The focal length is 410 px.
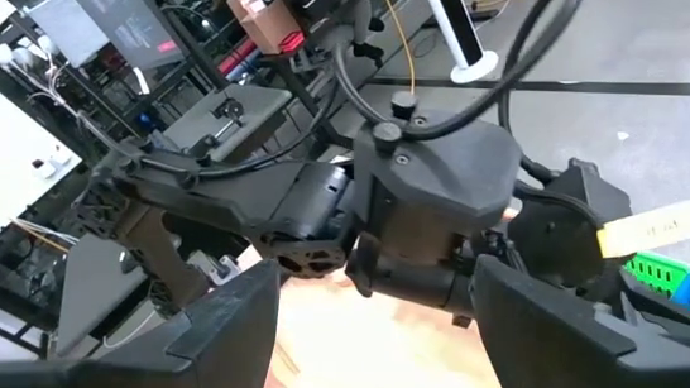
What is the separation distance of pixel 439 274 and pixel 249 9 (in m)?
2.323

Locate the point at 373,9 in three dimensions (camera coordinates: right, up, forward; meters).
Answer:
(0.229, 1.485, 3.363)

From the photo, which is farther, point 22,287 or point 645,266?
point 22,287

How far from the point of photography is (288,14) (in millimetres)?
2338

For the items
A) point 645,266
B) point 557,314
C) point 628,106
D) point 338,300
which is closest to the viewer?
point 557,314

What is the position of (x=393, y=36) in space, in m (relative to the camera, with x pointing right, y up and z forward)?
(0.413, 1.338, 3.539)

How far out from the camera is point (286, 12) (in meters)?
2.330

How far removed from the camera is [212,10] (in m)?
2.708

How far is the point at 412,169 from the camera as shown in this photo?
0.188 metres

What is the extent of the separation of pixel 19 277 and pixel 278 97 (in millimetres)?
3138

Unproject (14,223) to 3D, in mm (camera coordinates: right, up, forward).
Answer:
(-2190, -193, 2682)

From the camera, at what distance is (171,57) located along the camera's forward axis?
96.3cm

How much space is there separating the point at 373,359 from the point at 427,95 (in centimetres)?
240.2

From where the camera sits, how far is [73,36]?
267.7cm

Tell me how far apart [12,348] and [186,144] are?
283.3 centimetres

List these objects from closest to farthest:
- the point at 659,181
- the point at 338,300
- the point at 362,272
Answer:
the point at 362,272 → the point at 338,300 → the point at 659,181

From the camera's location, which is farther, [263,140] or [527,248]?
[263,140]

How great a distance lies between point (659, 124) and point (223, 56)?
97.18 inches

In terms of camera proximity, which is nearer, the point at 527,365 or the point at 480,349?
the point at 527,365

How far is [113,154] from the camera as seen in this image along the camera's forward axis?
0.341 meters

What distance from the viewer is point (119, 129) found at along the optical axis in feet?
9.772

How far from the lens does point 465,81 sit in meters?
2.528

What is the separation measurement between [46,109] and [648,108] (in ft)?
11.125
